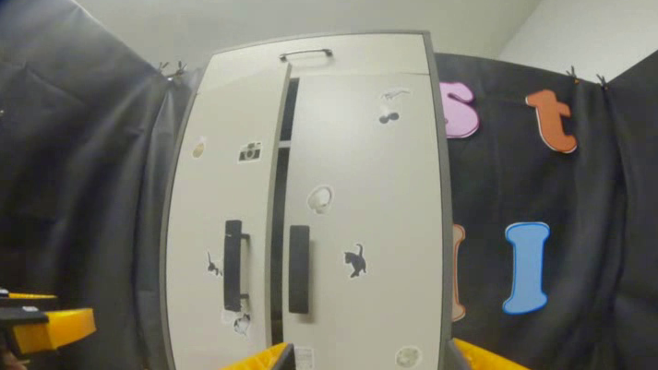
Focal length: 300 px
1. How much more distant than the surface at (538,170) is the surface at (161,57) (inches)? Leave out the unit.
48.3
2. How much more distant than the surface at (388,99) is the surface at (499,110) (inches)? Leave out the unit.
12.7
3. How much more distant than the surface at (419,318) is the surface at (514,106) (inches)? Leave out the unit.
17.6
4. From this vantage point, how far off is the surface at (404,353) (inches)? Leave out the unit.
15.0
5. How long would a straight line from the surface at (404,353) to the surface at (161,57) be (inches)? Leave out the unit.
107.0
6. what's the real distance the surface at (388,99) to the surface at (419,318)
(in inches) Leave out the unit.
17.2
